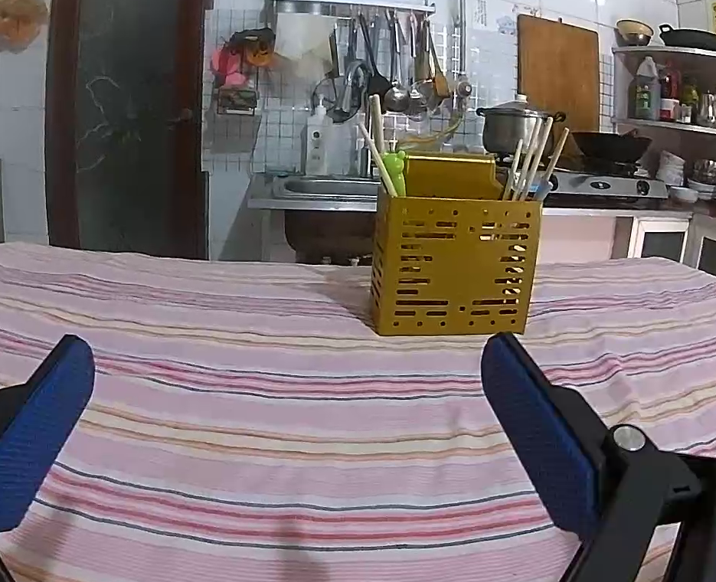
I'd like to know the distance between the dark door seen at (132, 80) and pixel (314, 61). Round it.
0.7 meters
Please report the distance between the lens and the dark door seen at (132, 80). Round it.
1.5 meters
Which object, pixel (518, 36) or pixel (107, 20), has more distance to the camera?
pixel (518, 36)
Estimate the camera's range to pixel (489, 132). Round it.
1.4 meters
